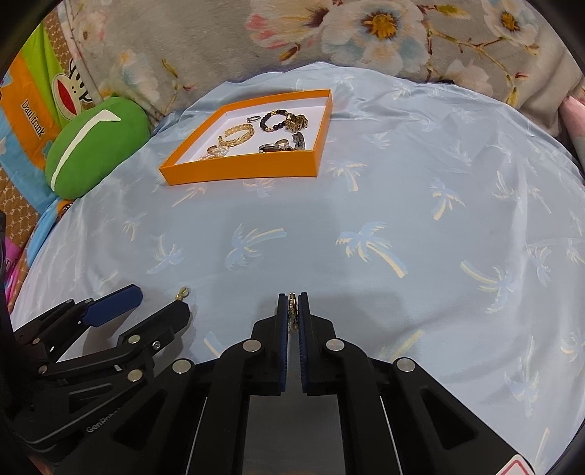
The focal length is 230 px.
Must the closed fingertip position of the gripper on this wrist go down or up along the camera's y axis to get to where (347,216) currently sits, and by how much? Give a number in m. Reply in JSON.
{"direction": "up", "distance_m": 0.060}

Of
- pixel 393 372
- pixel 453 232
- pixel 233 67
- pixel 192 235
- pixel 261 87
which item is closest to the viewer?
pixel 393 372

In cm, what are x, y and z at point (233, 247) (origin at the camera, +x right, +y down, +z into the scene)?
(-4.8, 0.2, 17.5)

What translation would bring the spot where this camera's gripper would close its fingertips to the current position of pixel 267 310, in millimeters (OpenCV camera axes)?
(-18, 4, 8)

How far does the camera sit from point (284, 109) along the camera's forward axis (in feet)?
1.137

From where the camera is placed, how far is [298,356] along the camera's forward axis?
0.377 feet

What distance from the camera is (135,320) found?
0.143m

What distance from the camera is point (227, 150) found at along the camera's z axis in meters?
0.292

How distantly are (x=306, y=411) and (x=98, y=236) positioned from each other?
1.094ft

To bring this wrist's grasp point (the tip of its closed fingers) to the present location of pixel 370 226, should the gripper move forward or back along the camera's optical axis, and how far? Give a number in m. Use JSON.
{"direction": "forward", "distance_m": 0.037}

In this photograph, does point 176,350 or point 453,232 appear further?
point 453,232

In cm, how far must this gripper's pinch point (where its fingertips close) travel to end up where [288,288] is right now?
1.9

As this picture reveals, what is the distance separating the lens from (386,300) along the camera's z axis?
0.127 m

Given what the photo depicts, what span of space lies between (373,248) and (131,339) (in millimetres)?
158

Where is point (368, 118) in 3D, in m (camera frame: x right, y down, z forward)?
(0.112, -0.190, 0.288)

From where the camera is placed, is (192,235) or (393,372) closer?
(393,372)

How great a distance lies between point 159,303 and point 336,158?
0.733 ft

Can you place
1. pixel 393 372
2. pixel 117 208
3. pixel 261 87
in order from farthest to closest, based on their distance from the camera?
pixel 261 87
pixel 117 208
pixel 393 372

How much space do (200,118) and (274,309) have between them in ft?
1.458

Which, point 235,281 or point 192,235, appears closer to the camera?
point 235,281

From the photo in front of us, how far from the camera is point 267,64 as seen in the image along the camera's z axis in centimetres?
37.1

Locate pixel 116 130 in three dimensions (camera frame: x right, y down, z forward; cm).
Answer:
(-45.7, -29.8, 39.1)

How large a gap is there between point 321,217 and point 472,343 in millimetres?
146

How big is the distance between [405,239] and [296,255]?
8.2 centimetres

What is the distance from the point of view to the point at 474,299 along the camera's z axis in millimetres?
110

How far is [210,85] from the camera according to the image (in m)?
0.414

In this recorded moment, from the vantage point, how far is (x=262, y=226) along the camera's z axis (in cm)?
18.6
